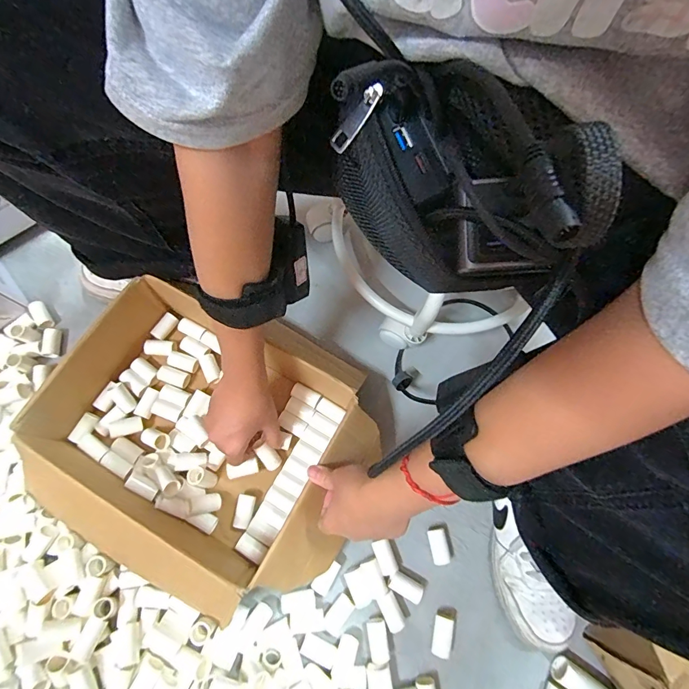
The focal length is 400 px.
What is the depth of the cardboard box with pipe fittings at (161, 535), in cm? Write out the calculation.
Endpoints: (56, 367), (345, 543)
True span ≈ 36.9 cm
Apparent span = √((345 - 56)² + (543 - 367)²) = 338 px
Depth = focal length · true span / apparent span = 400 · 36.9 / 338 = 43.7 cm
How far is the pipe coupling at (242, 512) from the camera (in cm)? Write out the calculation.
Endpoints: (248, 494), (241, 530)
True span ≈ 4.1 cm
Apparent span = √((248 - 241)² + (530 - 494)²) = 37 px
Depth = focal length · true span / apparent span = 400 · 4.1 / 37 = 44.3 cm
